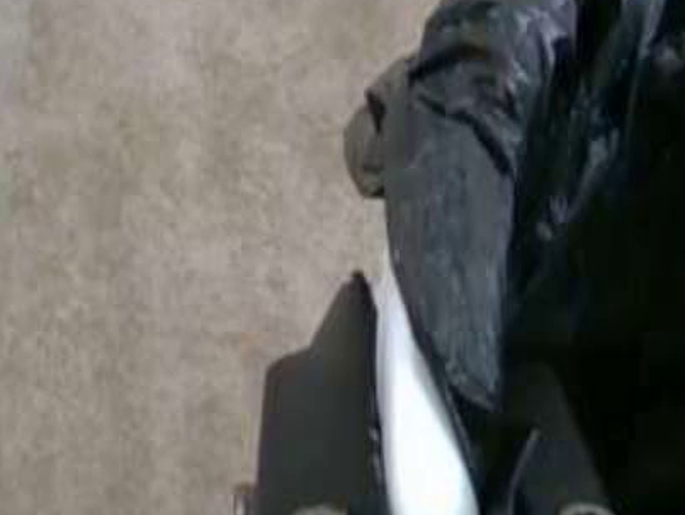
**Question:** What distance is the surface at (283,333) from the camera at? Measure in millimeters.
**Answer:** Estimated at 571 mm.

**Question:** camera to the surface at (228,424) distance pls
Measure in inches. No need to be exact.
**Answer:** It's 21 in away.

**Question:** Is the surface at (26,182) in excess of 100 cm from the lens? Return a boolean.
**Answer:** false

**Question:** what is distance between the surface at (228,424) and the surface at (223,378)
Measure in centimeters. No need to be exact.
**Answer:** About 3 cm.

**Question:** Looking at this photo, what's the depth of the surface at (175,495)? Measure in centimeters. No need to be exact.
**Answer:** I'd estimate 49 cm.

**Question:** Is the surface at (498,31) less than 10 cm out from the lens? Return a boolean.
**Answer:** false

